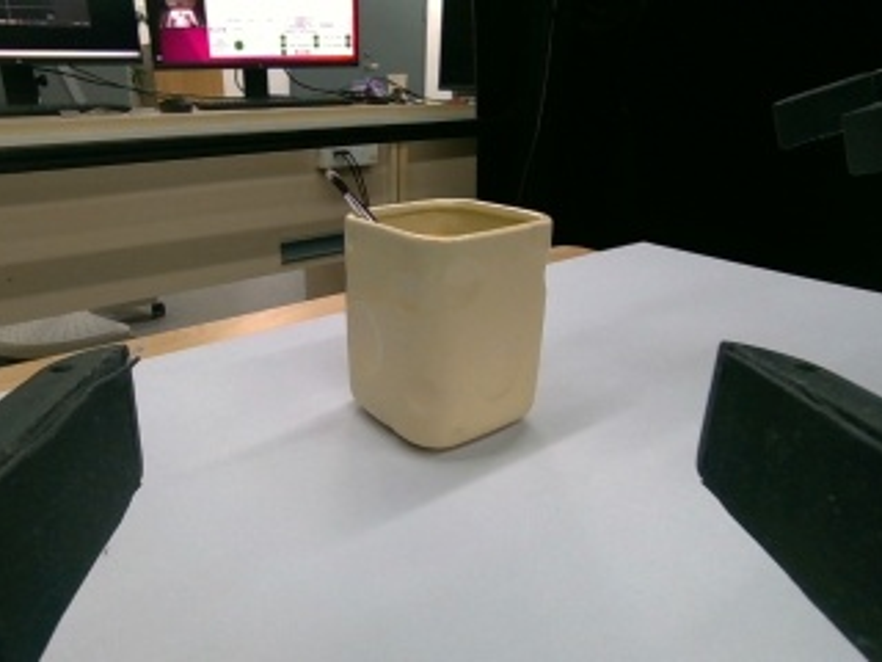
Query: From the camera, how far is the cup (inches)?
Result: 10.1 inches
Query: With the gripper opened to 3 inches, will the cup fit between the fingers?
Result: no
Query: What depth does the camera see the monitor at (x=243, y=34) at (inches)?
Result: 65.8 inches
